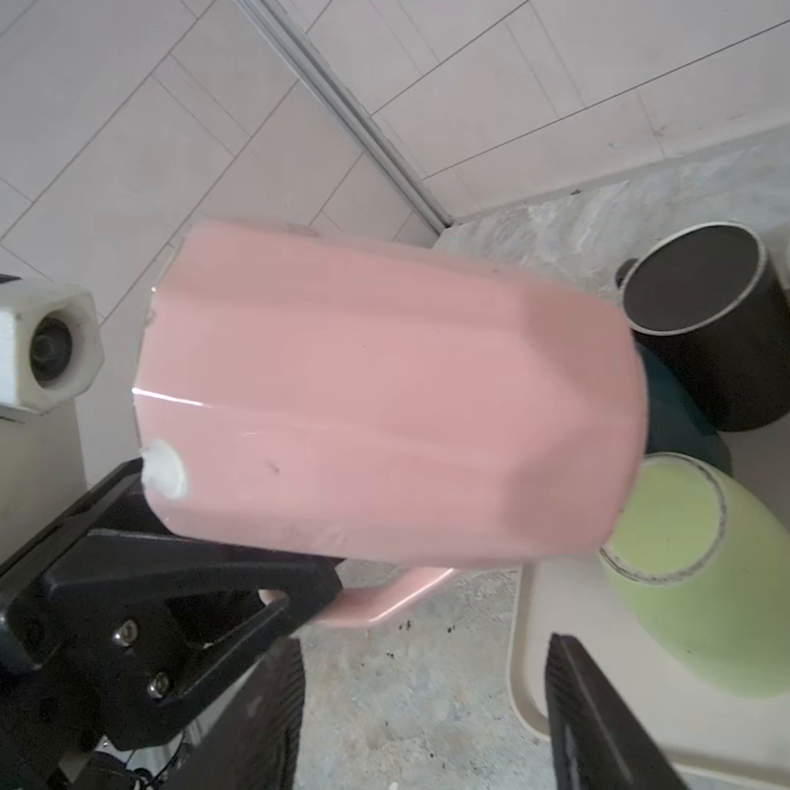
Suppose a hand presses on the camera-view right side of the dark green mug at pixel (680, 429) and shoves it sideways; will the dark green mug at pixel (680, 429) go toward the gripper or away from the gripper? Toward the gripper
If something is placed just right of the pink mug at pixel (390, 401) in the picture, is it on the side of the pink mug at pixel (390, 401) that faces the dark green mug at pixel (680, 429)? Yes
